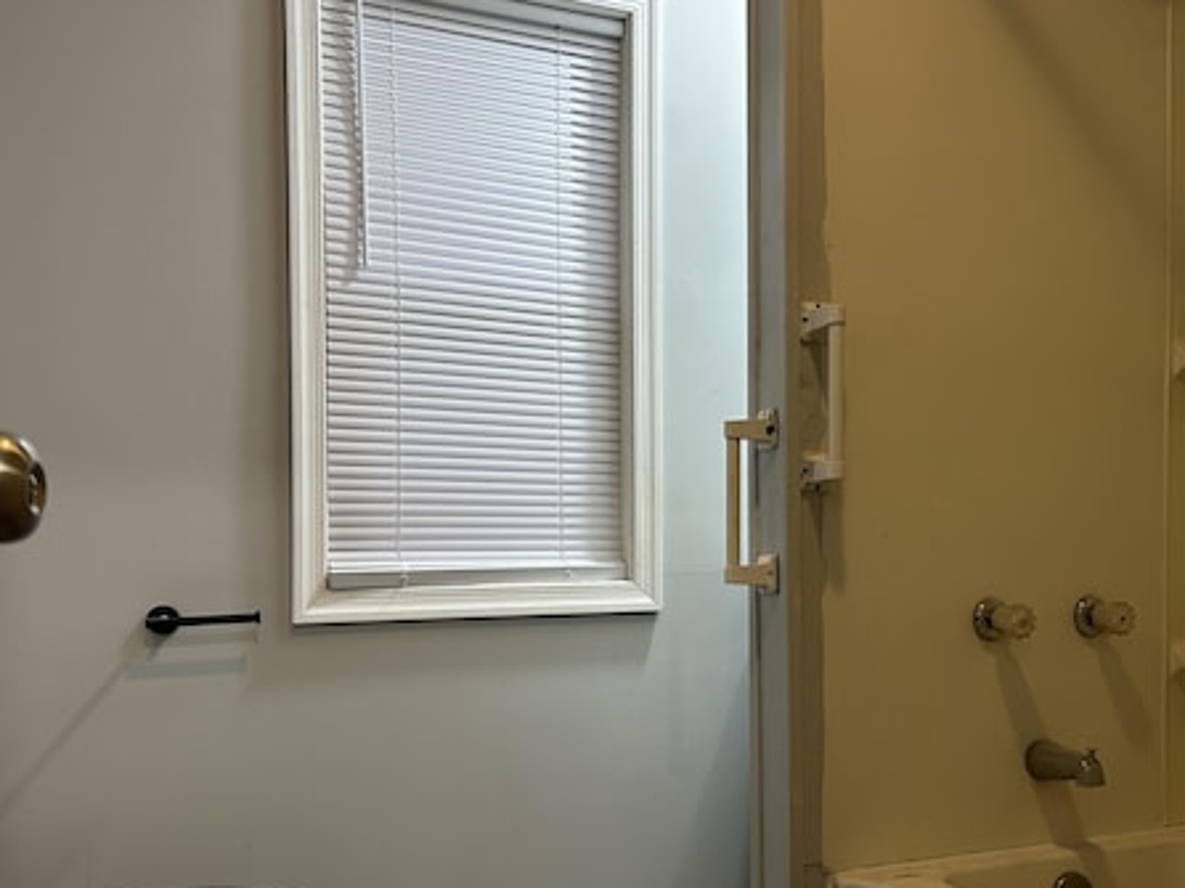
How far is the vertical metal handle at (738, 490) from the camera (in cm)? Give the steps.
Edge pixels: (765, 409), (763, 594)
True size: about 31.1 cm
Size in the image = sqrt((765 - 763)^2 + (594 - 409)^2) = 185 px
Focal length: about 1200 px
Depth = focal length * true size / size in the image = 1200 * 31.1 / 185 = 201.7 cm
